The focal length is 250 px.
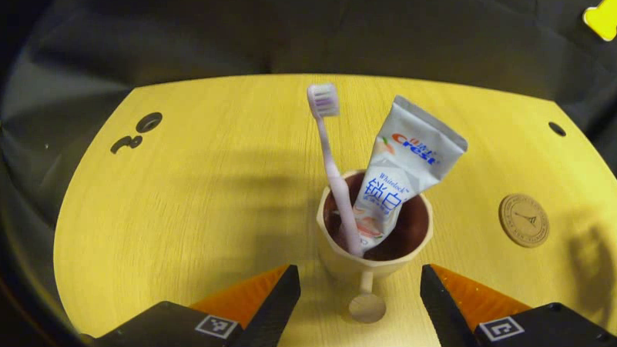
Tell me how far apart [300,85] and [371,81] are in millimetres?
131

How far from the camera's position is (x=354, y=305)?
0.114 meters

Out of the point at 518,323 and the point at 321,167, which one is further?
the point at 321,167

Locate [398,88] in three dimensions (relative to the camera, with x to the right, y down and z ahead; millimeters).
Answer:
(159, -177, 404)

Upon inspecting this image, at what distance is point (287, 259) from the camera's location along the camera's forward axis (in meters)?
0.223

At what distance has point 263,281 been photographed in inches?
5.05

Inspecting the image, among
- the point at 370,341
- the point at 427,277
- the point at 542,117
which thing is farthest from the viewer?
the point at 542,117

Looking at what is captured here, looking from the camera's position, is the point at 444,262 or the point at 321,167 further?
the point at 321,167

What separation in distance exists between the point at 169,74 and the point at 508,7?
2.046 ft

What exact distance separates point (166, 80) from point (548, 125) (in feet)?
2.810

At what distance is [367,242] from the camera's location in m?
0.178

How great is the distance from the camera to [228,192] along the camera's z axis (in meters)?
0.274

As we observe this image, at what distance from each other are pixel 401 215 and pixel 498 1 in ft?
1.314

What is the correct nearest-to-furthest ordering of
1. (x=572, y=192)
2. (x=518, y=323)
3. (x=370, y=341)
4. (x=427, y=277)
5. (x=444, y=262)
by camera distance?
(x=518, y=323), (x=427, y=277), (x=370, y=341), (x=444, y=262), (x=572, y=192)

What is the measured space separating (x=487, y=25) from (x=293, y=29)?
321mm

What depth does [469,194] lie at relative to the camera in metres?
0.259

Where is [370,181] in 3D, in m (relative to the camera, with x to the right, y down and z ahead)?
(0.039, 0.006, 0.152)

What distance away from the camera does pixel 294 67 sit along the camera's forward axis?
0.399 meters

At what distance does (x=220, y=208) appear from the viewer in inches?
10.24

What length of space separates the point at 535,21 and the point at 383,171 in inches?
17.77

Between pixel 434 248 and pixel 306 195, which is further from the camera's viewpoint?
pixel 306 195

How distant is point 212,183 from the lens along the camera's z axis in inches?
11.08

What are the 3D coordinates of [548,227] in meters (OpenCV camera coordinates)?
(0.314, 0.093, 0.208)
